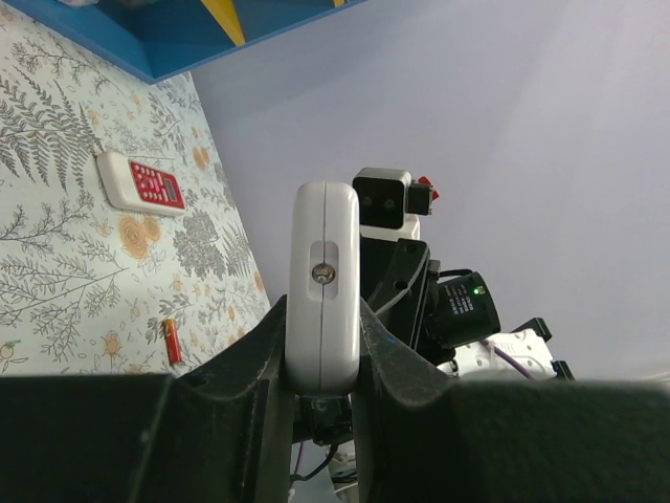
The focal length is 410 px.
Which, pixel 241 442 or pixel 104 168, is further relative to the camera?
pixel 104 168

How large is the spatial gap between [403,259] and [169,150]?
403 mm

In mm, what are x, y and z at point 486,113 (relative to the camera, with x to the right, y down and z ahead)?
(292, -259, 748)

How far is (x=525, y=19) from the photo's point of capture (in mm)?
722

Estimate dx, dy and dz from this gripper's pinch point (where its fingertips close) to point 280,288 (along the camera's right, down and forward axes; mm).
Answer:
(-92, 49, 675)

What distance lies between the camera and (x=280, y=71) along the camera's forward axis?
77.4 centimetres

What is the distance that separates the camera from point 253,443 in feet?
0.22

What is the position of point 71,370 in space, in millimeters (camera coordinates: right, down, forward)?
(-172, 78, 274)

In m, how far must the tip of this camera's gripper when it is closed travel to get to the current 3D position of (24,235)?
0.24

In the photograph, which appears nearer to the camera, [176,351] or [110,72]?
[176,351]

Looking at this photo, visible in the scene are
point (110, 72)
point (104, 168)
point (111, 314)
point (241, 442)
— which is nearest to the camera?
point (241, 442)

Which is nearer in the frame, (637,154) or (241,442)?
(241,442)

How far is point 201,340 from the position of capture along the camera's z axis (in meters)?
0.47

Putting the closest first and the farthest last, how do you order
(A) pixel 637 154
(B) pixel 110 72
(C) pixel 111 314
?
(C) pixel 111 314, (B) pixel 110 72, (A) pixel 637 154

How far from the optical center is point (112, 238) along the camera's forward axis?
1.197 feet

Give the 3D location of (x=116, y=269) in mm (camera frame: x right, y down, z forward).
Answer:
(-183, 13, 356)

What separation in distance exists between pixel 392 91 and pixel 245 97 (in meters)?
0.28

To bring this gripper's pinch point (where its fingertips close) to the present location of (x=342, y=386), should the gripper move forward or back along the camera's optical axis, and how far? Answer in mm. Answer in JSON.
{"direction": "back", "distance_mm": 54}

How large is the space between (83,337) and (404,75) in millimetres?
683

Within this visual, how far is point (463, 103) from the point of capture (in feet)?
2.46

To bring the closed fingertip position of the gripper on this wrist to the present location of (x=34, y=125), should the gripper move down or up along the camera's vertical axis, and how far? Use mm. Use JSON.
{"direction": "up", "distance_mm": 118}

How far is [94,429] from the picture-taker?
3.1cm

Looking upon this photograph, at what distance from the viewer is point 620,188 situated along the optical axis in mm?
742

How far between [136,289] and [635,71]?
0.87 metres

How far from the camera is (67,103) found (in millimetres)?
361

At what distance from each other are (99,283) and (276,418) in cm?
29.1

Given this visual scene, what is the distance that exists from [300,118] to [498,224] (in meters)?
0.42
